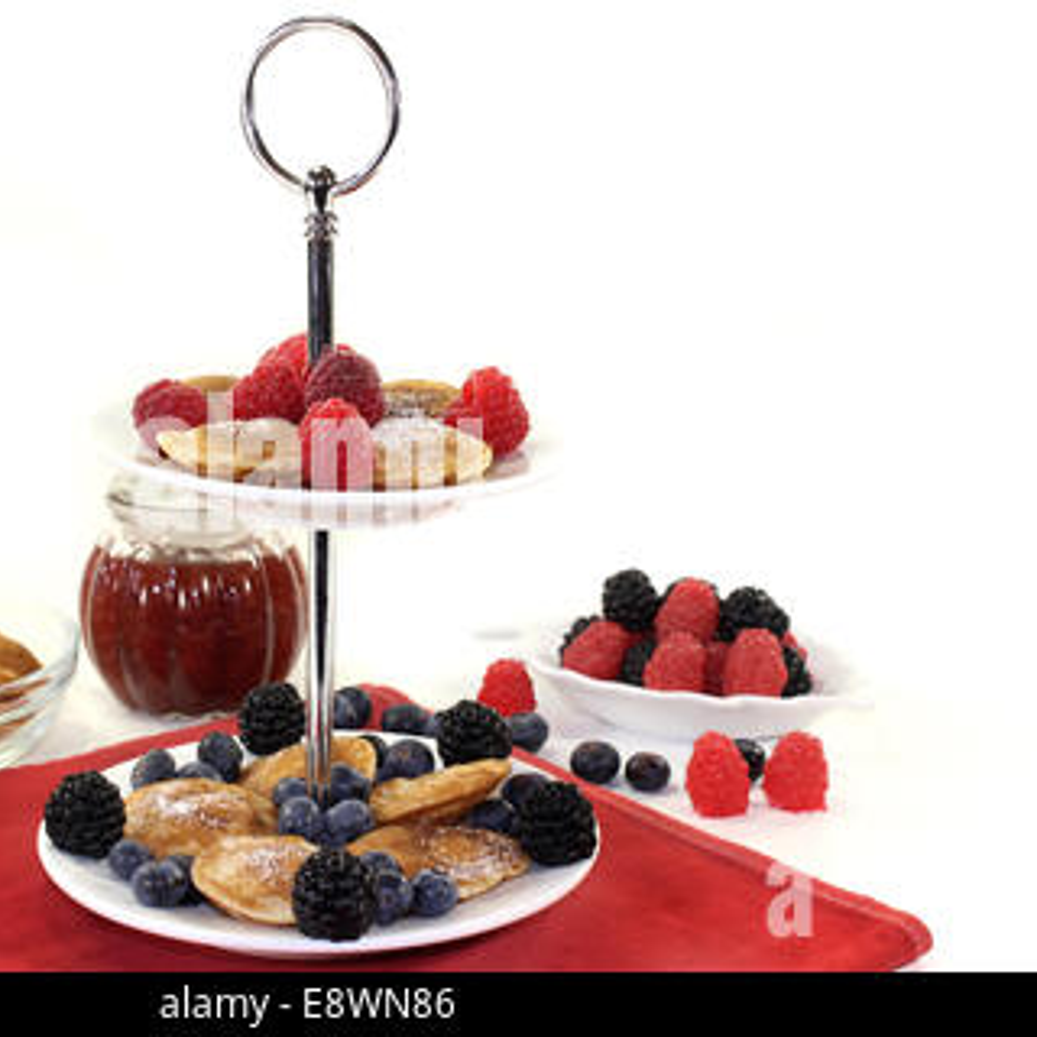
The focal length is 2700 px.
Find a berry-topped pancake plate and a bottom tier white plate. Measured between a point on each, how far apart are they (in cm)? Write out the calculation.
Berry-topped pancake plate: pixel (280, 857), depth ≈ 80.7 cm
Bottom tier white plate: pixel (290, 941), depth ≈ 78.0 cm
Gap in the image plane ≈ 2.1 cm
Depth gap = 80.7 − 78.0 = 2.7 cm
Straight-line distance = √(gap in the image plane² + depth gap²) = √(2.1² + 2.7²) = 3.4 cm
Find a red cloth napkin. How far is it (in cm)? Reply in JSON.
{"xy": [14, 915], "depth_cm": 83.5}
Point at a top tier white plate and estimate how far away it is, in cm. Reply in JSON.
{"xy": [319, 500], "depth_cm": 76.2}
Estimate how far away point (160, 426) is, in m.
0.82
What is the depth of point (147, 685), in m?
1.03
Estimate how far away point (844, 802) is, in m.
0.94
